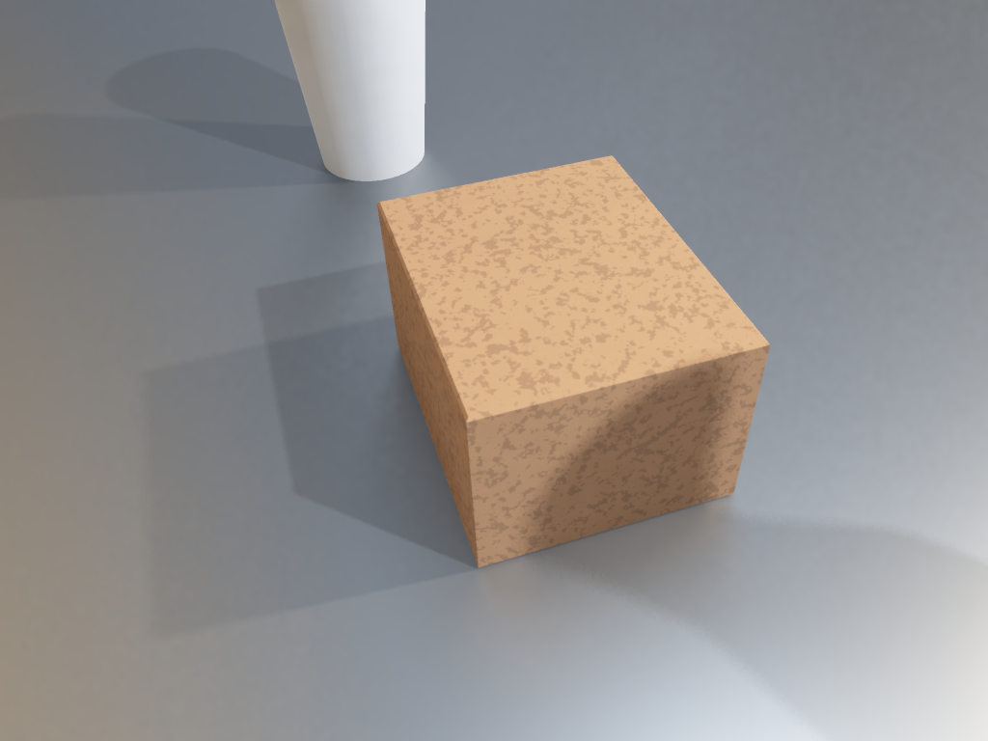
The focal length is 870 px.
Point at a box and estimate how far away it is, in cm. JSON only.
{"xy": [566, 354], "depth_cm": 21.6}
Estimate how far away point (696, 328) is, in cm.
22.1
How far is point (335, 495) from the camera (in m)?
0.264
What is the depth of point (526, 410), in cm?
20.5
